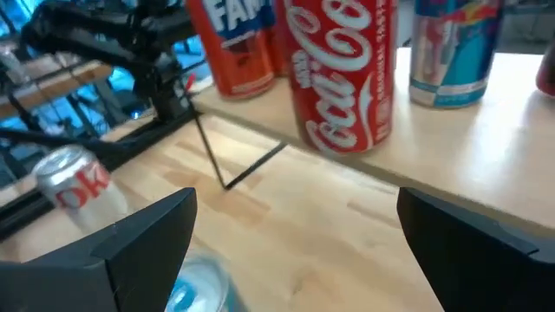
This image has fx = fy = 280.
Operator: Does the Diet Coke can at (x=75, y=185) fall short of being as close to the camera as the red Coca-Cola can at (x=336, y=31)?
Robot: Yes
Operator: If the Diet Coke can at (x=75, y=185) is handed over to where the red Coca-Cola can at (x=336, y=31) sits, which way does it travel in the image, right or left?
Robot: Right
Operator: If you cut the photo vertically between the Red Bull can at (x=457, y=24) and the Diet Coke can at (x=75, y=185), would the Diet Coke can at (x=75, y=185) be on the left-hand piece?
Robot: Yes
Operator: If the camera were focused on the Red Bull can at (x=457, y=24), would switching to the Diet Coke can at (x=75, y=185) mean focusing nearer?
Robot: No
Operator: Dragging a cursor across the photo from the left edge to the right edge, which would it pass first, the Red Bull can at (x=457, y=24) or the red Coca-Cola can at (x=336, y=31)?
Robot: The red Coca-Cola can
